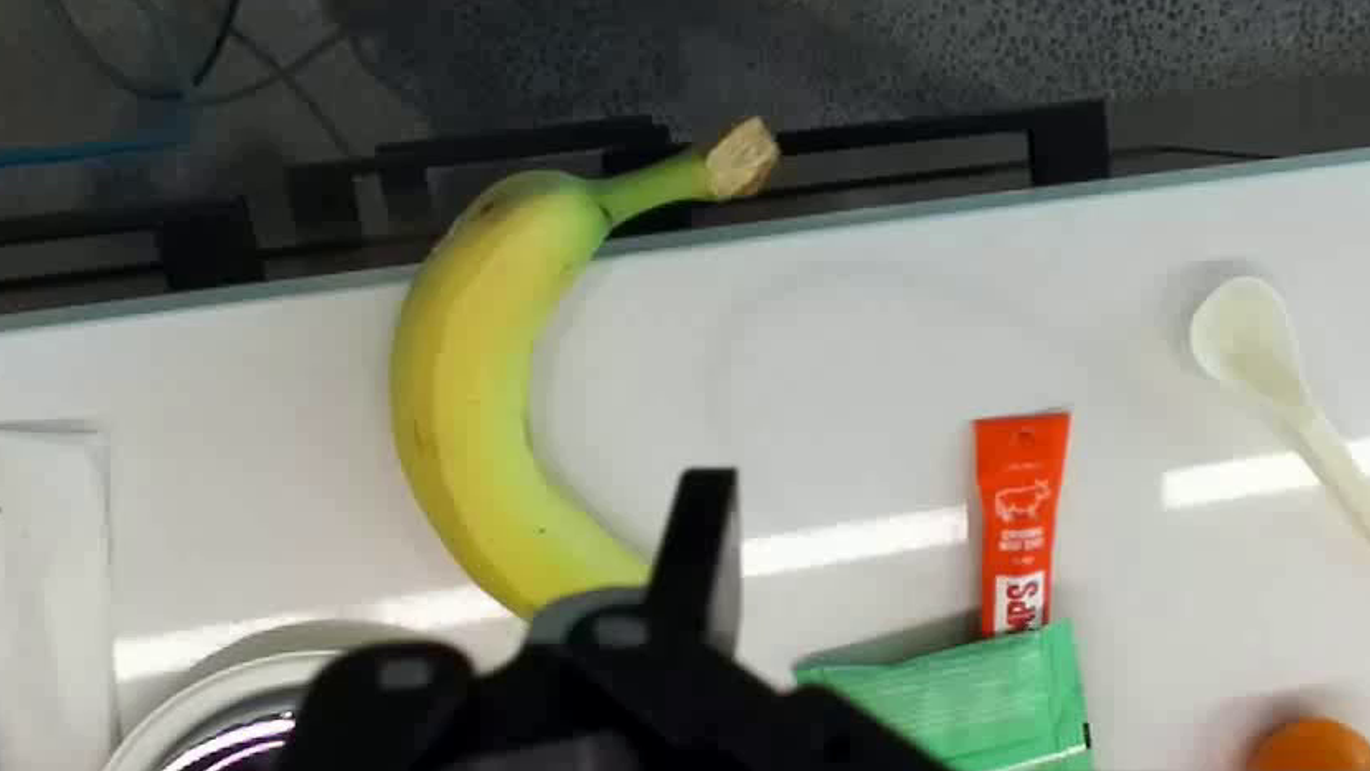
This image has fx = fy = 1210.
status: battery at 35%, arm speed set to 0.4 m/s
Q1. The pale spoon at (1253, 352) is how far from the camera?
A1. 43.4 cm

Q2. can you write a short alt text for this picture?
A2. a black gripper hovers over a white table with fruit, snack packets and a spoon on it.

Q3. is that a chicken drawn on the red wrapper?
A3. no, the animal drawn on the red wrapper is a cow.

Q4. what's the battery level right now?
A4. the battery is at 35%.

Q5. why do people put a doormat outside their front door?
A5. so people can wipe the dirt off their shoes before coming in.

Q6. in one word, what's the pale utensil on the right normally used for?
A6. eating

